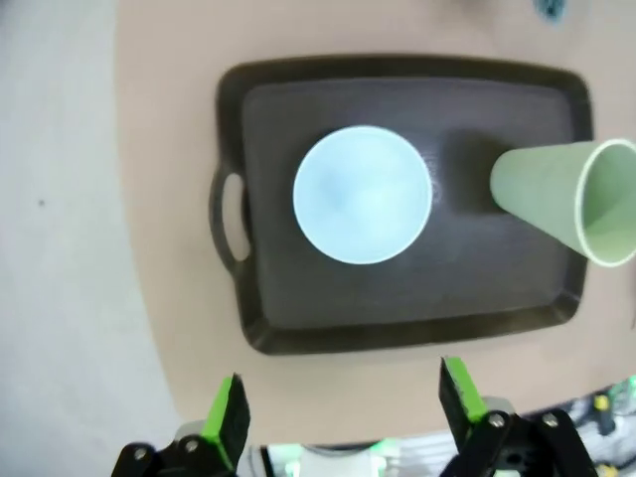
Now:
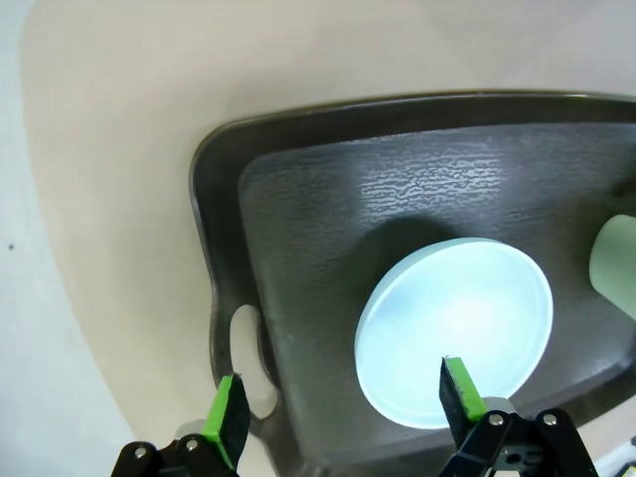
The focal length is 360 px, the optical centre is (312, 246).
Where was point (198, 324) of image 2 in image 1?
[205, 187]
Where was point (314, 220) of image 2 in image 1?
[283, 125]
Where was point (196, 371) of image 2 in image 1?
[198, 222]
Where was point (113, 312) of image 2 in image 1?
[153, 175]
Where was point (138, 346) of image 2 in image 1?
[164, 200]
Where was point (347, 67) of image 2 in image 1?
[311, 41]
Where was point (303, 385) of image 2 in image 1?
[268, 242]
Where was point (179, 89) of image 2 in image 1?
[215, 48]
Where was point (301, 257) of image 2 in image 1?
[273, 148]
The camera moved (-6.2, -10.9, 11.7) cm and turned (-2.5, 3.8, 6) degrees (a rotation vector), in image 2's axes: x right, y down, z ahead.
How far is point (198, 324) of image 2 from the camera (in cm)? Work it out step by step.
Match in image 1: (205, 187)
Lens distortion: small
With the camera's turn undone = (205, 187) rotated by (2.5, -3.8, -6) degrees = (171, 182)
Shift in y = 182 − 324 = -142 px
Pixels from centre = 182 − 246 = -64 px
Depth = (focal length × move down − pixels from centre × move ahead) ÷ shift = (360 × (-10.9) − (-64) × 11.7) ÷ (-142) = (-3924 − (-748.8)) ÷ (-142) = -3175.2 ÷ (-142) = 22.4 cm
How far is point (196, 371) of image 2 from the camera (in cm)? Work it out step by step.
Match in image 1: (198, 222)
Lens distortion: too large to triangulate
Depth by eye ≈ 22.4 cm
